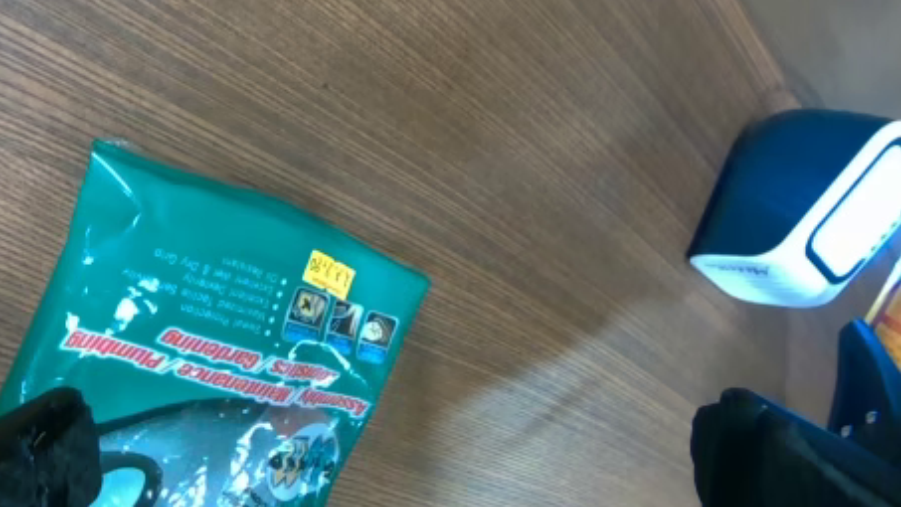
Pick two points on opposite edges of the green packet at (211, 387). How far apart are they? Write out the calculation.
True size ≈ 12.8 cm
Edges: (32, 320), (355, 442)
Size in pixels = √((355 − 32)² + (442 − 320)²) = 345 px
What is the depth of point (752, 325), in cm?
47.2
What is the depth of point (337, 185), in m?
0.257
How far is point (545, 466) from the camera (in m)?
0.359
